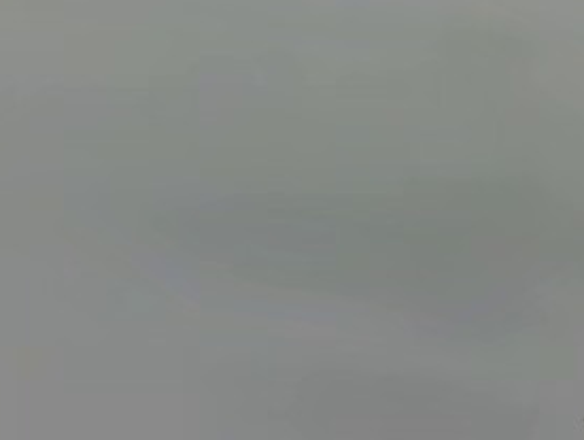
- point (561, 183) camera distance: 50.7 centimetres.
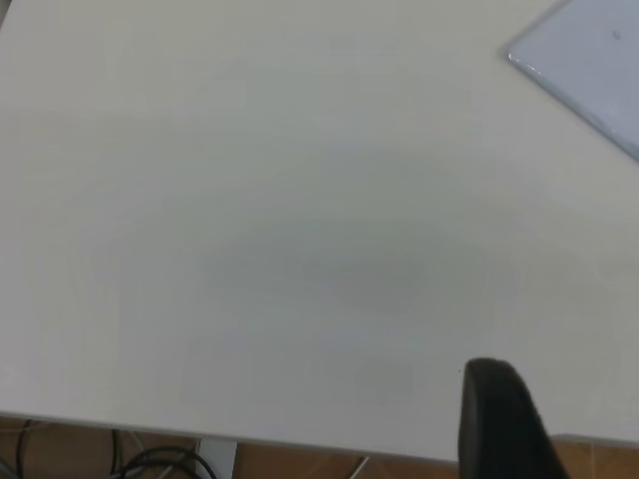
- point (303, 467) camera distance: 135.2 centimetres.
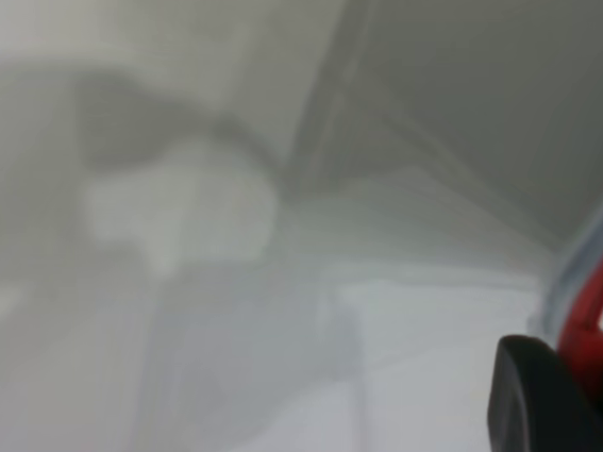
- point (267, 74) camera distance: 19.4 centimetres.
